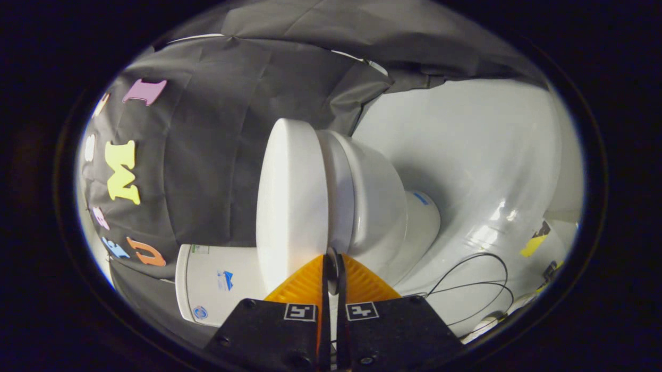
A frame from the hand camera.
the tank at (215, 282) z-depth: 12.7 inches.
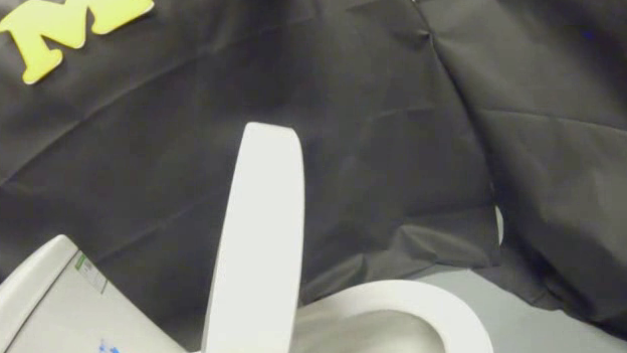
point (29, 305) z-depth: 9.0 inches.
